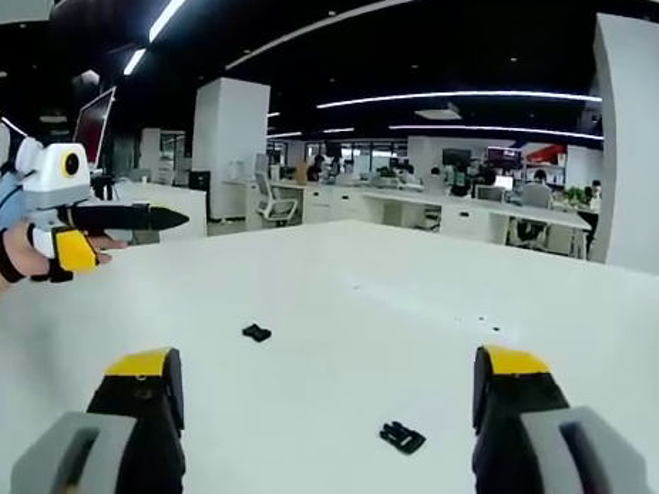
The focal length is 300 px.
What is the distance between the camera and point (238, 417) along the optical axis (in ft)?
0.67

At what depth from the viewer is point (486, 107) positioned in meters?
4.38

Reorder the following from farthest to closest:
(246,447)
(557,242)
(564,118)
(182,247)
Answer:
1. (564,118)
2. (557,242)
3. (182,247)
4. (246,447)

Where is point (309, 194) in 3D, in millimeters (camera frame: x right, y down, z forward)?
(-215, -567, 3199)

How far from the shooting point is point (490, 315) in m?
0.40

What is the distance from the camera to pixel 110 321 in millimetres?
301

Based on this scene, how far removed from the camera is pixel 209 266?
1.847 feet

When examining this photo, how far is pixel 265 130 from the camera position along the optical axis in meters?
4.86

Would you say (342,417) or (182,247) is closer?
(342,417)

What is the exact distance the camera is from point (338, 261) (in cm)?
66.6

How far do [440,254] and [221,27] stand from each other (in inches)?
144.75

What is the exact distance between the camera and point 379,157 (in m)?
4.84

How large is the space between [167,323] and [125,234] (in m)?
0.12

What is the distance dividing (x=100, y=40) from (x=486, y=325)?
13.658 feet

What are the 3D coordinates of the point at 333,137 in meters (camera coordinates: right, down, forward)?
(0.076, -1.910, 5.002)

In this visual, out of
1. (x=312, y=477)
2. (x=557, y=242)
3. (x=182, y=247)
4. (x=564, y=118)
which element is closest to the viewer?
(x=312, y=477)

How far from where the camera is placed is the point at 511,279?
0.57m

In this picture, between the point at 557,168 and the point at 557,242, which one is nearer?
the point at 557,242

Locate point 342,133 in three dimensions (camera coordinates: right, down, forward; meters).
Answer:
(0.225, -1.975, 4.956)

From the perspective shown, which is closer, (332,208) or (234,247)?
(234,247)

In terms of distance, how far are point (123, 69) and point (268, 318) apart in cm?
512.4

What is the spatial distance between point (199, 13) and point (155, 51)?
1.31 meters

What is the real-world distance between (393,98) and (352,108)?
0.75 m
